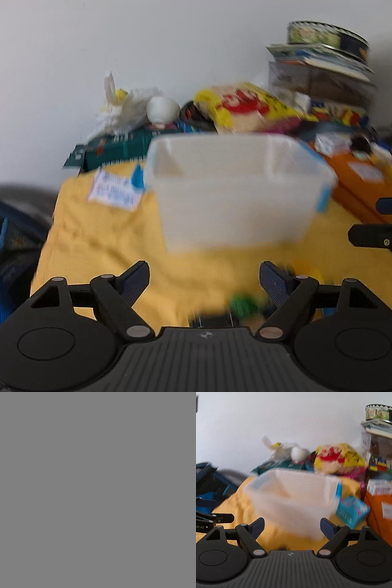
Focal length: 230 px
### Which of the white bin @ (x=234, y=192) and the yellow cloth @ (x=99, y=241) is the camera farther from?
yellow cloth

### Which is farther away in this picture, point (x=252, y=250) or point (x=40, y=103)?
point (x=40, y=103)

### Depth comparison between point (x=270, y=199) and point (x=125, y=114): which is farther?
point (x=125, y=114)

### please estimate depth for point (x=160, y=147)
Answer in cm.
38.6

